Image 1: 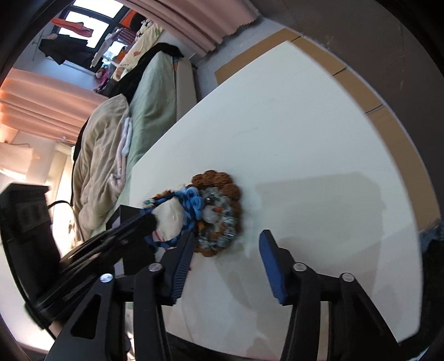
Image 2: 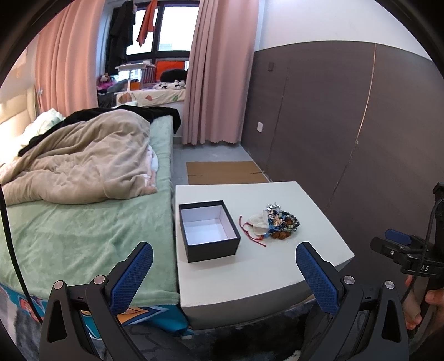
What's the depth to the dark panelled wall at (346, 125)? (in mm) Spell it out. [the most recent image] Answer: six hundred forty-seven millimetres
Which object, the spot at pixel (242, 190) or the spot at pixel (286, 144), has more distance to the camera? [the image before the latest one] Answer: the spot at pixel (242, 190)
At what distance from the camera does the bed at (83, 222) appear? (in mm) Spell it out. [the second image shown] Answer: three hundred forty-one millimetres
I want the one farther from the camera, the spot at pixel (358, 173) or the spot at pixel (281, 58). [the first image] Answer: the spot at pixel (281, 58)
